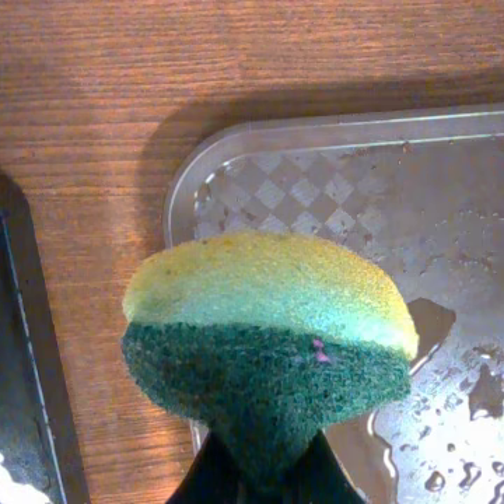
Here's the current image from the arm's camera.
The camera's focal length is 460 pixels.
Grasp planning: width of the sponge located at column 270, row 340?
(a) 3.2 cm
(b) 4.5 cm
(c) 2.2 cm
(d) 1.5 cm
(b)

